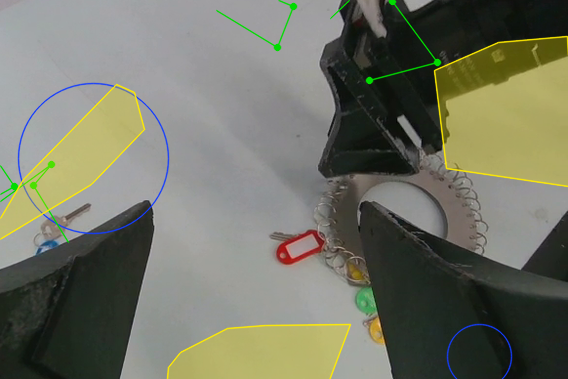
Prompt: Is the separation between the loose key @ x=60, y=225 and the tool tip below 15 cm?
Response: nope

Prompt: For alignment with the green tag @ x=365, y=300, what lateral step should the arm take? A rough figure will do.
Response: 10 cm to the right

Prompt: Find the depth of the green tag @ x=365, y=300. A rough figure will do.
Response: about 34 cm

